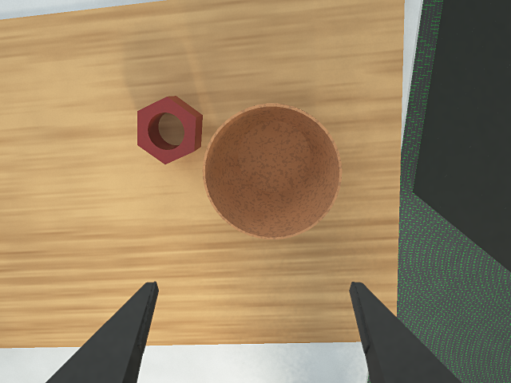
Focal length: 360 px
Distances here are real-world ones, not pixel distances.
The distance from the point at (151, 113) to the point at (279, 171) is 9.4 cm.
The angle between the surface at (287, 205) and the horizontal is 69 deg.
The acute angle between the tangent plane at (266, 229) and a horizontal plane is 88 deg.
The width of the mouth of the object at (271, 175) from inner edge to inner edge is 7.5 cm.
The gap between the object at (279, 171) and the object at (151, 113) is 1.7 cm.
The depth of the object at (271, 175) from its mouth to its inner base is 5.3 cm.
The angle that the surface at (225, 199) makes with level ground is 84 deg.
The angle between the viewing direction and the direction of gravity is 17 deg.
